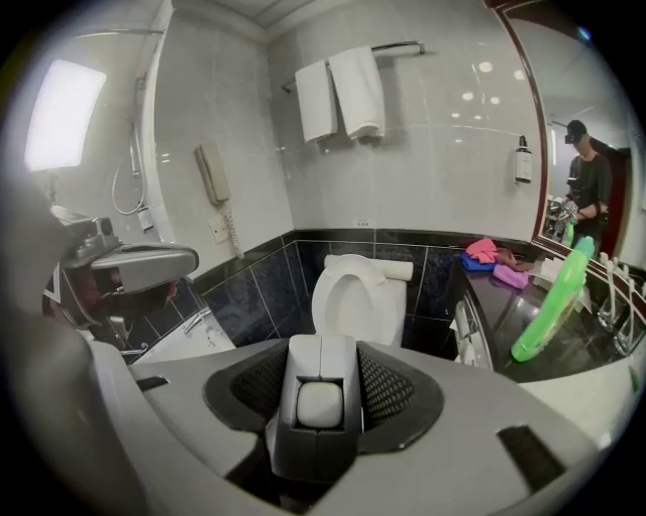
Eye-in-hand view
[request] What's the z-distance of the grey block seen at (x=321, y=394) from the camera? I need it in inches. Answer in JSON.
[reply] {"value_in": 2.8}
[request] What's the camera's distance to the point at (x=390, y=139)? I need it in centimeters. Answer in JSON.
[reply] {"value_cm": 45.3}
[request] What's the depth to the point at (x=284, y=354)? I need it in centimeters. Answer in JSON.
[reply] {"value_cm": 9.4}
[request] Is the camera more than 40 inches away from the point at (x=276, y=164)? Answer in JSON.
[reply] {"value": false}
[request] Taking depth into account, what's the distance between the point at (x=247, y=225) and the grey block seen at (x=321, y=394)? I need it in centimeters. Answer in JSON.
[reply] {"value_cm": 65.4}
